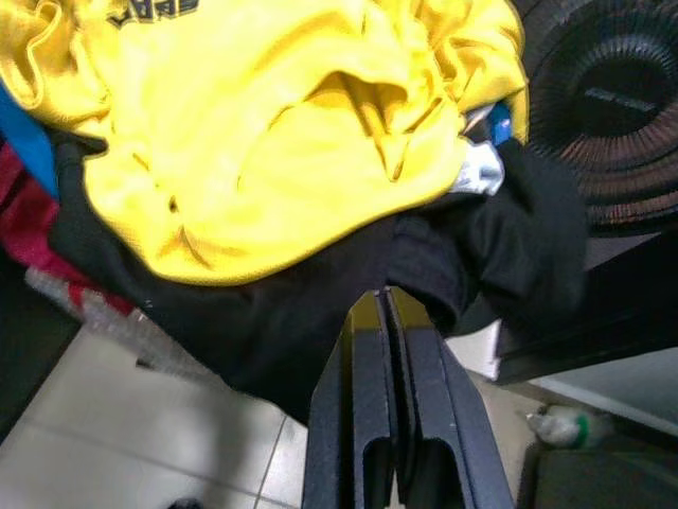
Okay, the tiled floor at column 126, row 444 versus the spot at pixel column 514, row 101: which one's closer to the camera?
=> the spot at pixel column 514, row 101
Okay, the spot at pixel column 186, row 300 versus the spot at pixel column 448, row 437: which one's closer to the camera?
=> the spot at pixel column 448, row 437
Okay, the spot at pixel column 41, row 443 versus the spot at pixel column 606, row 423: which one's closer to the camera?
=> the spot at pixel column 41, row 443
